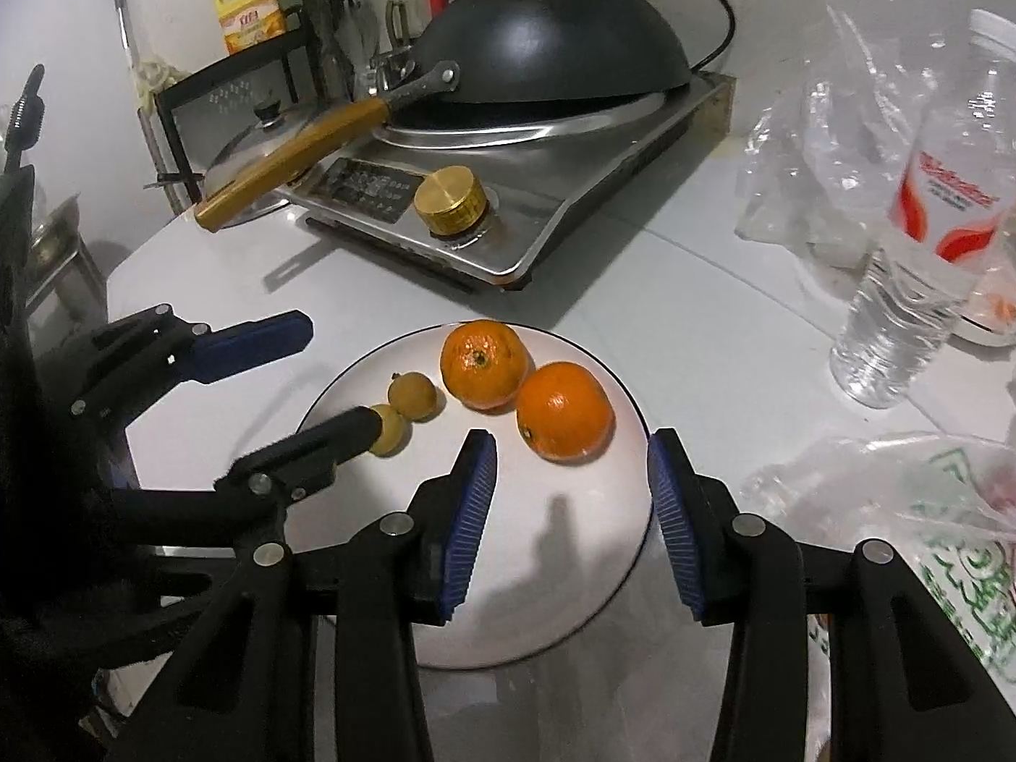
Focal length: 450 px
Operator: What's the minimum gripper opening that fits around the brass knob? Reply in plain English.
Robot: Something like 0.037 meters.
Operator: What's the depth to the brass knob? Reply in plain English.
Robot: Approximately 0.226 meters.
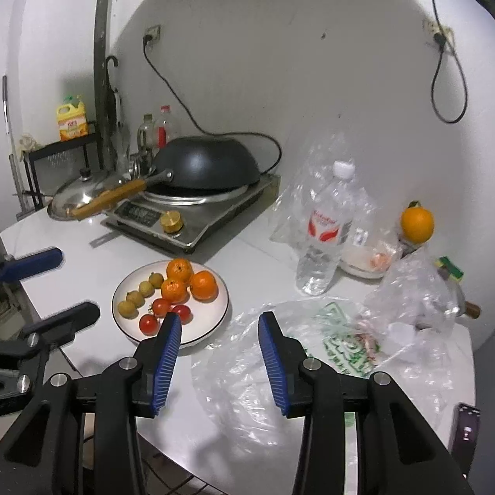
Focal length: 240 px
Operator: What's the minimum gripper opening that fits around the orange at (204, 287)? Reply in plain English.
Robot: Something like 0.041 meters.
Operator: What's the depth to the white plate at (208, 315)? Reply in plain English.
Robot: Approximately 0.350 meters.
